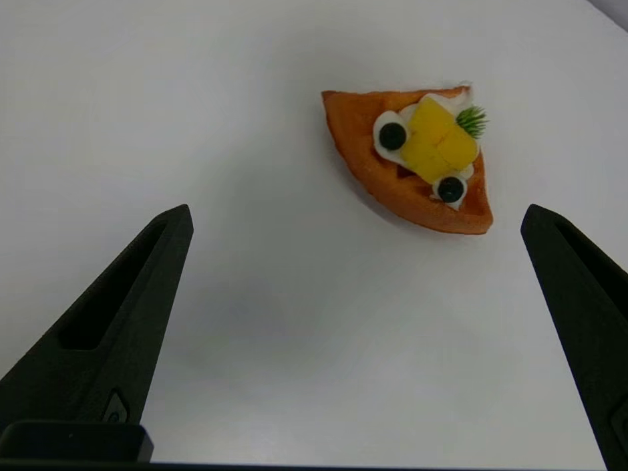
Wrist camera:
Give me the depth of the spot at 526,23.
[A] 13 inches [B] 7 inches [C] 22 inches
A

How far is the spot at 176,163 from me, looking through this camera?
[A] 85 inches [B] 10 inches [C] 42 inches [D] 21 inches
B

Using depth, how far is the triangle bread at 415,160 from the spot at 526,23?
[A] 36 inches [B] 17 inches [C] 4 inches [D] 8 inches
D

Compute the depth of the spot at 122,63 in camera coordinates.
[A] 39 inches [B] 25 inches [C] 11 inches [D] 16 inches
C

Less than 4.3 inches between the lens and the triangle bread at 415,160?
[A] Yes [B] No
B

How far apart, point to point, are the spot at 397,254 and the spot at 623,434?
[A] 8 inches [B] 4 inches
A

